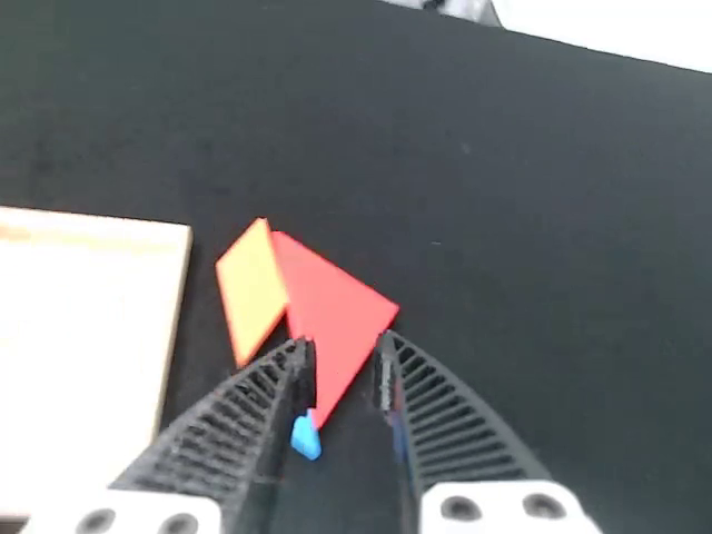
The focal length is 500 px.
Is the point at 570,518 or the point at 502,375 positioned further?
the point at 502,375

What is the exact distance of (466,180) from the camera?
0.927 feet

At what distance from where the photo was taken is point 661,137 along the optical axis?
0.342m

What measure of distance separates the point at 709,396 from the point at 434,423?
212 mm

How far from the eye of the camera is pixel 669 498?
0.207 m

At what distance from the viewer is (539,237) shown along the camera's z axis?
27.0 centimetres

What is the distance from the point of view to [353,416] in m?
0.200

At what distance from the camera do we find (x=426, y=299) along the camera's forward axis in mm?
235

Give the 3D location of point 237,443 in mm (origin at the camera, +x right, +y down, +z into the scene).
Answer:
(-20, 33, 92)

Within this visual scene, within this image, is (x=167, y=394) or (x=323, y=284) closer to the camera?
(x=167, y=394)

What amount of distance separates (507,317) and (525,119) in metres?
0.150

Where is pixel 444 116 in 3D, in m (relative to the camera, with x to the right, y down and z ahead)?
(0.058, -0.088, 0.311)

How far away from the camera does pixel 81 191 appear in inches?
9.08

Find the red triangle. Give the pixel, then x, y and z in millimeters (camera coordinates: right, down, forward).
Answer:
(334, 306), at (-7, 21, 224)

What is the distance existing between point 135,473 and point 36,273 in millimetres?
156

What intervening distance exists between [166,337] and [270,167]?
4.08 inches

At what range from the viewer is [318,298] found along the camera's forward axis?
22.4 cm

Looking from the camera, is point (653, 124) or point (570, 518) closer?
point (570, 518)
